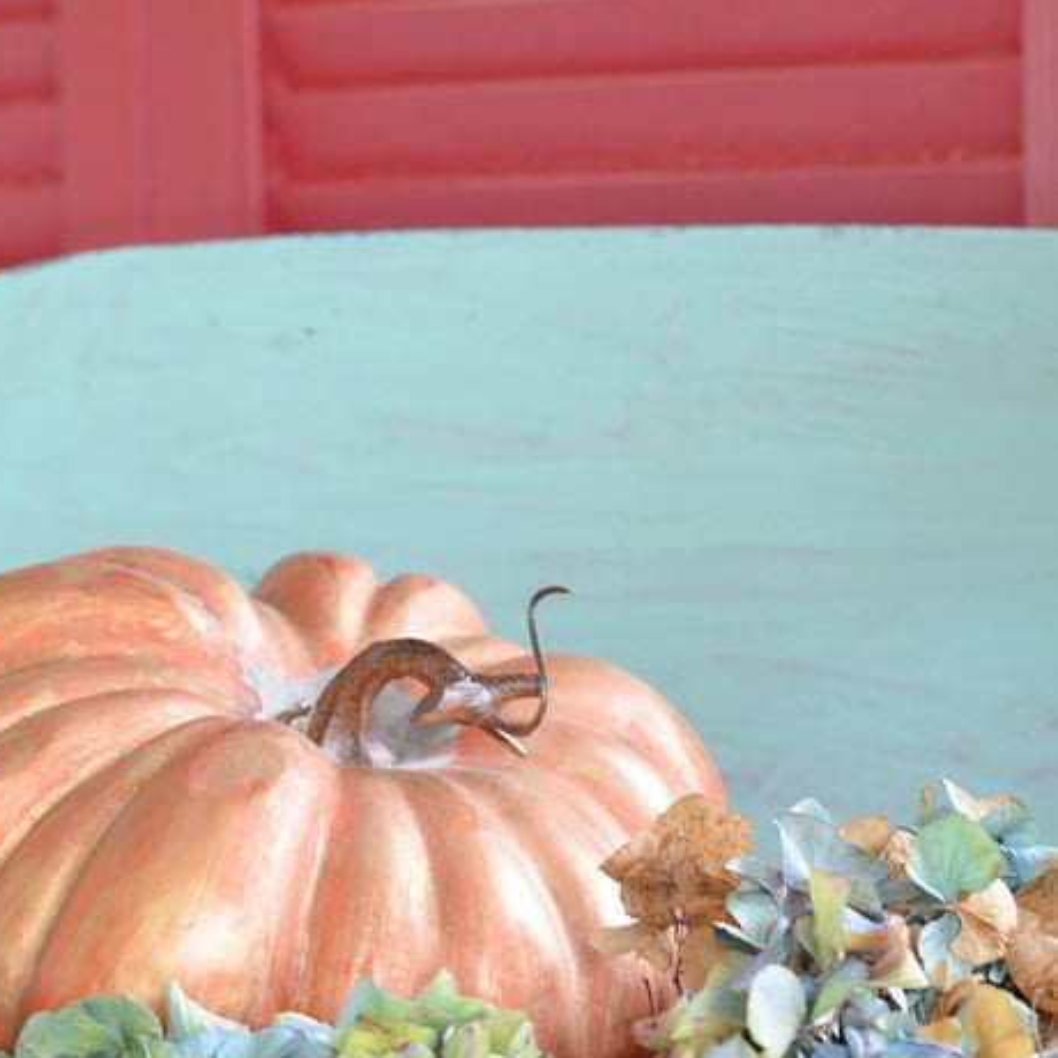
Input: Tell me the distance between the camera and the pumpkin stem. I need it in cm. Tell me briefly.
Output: The pumpkin stem sits about 104.2 cm away.
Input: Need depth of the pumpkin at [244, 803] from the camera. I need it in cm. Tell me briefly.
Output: The camera is 99.6 cm from the pumpkin at [244, 803].
